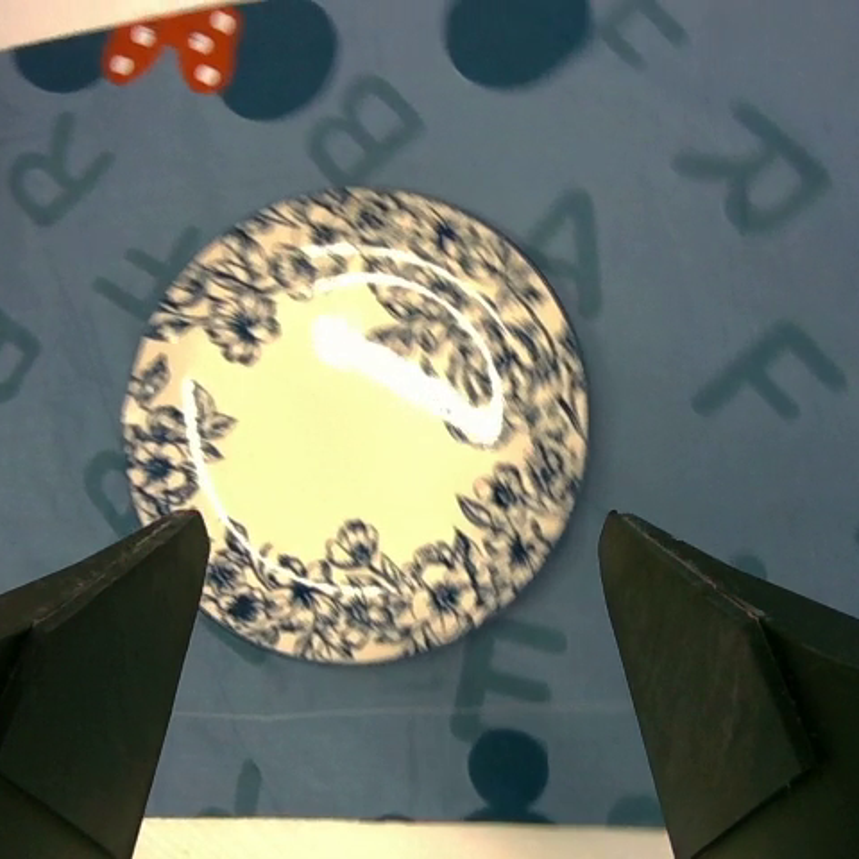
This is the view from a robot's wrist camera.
Operator: Keeping the camera still, which direction would the placemat @ (x=727, y=269) have to move to be centred left-to-right in the image? Pick left or right.
(A) left
(B) right
Robot: A
Operator: Would you say my fingertips are to the left of the plate @ (x=355, y=421)?
(A) Yes
(B) No
Robot: B
Operator: For reaching the plate @ (x=355, y=421), does the placemat @ (x=727, y=269) go up or down in the picture?
(A) up
(B) down
Robot: B
Operator: Will moving the gripper forward by 17 cm undershoot the plate @ (x=355, y=421) at the fingertips?
(A) No
(B) Yes
Robot: A
